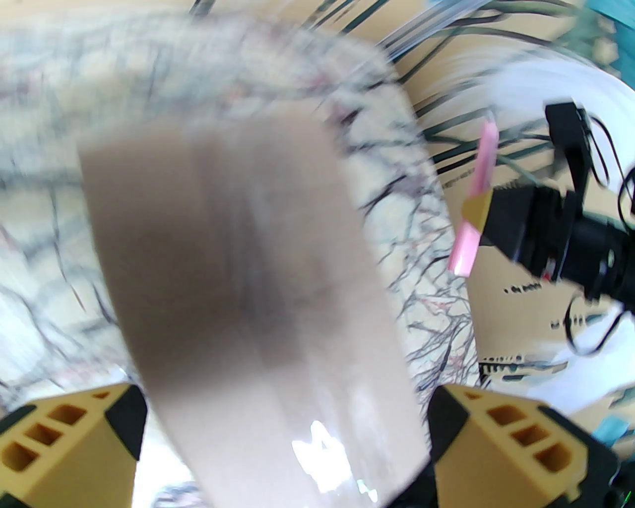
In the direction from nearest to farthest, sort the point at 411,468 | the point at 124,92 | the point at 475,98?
the point at 411,468 → the point at 124,92 → the point at 475,98

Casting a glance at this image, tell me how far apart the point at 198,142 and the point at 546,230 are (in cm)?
22.3

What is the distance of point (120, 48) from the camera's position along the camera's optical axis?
0.915 feet

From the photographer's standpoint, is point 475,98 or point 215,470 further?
point 475,98

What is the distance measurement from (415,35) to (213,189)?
62.8 cm

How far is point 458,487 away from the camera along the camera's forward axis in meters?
0.063

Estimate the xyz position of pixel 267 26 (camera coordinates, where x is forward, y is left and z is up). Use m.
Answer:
(0.402, 0.030, 0.316)

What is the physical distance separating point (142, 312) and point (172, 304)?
1.2cm

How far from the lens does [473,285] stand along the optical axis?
1.887ft

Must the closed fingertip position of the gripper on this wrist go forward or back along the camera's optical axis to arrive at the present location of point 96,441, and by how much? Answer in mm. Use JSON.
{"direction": "back", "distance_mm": 32}

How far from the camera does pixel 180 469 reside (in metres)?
0.237

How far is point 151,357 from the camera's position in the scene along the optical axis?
107 mm

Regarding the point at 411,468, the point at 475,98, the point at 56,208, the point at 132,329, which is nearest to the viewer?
the point at 132,329

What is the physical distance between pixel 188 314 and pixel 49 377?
0.198 meters

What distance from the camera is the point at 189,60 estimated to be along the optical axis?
323mm

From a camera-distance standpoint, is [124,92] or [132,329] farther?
[124,92]

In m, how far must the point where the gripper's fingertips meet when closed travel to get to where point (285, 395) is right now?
0.041

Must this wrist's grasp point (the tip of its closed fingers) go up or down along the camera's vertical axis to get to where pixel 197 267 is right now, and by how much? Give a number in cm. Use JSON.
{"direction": "up", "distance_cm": 3.7}

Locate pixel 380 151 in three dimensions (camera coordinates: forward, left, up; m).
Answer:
(0.467, -0.137, 0.137)

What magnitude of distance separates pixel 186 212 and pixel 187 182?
1.2cm

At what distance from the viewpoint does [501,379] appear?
538 millimetres

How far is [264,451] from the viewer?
0.392ft

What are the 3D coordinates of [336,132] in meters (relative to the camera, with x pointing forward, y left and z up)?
(0.422, -0.064, 0.149)

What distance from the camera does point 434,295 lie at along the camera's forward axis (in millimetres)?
474

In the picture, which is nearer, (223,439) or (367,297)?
(223,439)

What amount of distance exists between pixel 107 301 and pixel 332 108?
36.7cm

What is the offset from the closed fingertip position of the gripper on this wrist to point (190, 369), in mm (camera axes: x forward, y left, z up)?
(21, 31, -1)
